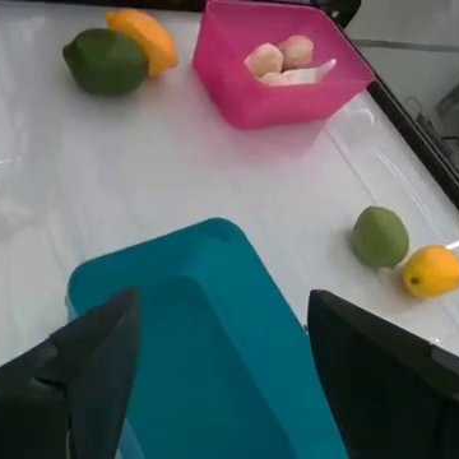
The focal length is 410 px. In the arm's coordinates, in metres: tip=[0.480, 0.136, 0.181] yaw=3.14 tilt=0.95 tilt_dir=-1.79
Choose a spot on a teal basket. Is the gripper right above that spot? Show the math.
Teal basket: pixel (188, 333)
Where the gripper would land: (122, 412)
Gap right in the picture ≈ 0.043 m
Gap up in the picture ≈ 0.056 m
Picture right, in the arm's axes = (cos(yaw), sin(yaw)) = (cos(3.14), sin(3.14)) = (-1.000, 0.002)
Picture up, in the arm's axes = (-sin(yaw), cos(yaw)) = (-0.002, -1.000)
Move = gap right × picture right + gap up × picture up = 0.043 × (-1.000, 0.002) + 0.056 × (-0.002, -1.000) = (-0.043, -0.056) m
Target = tip + move = (0.480, 0.136) + (-0.043, -0.056) = (0.437, 0.080) m
Length of the move = √((-0.043)² + (-0.056)²) = 0.071 m
Lined up (within 0.02 m)? 0.071 ≥ 0.02, so no
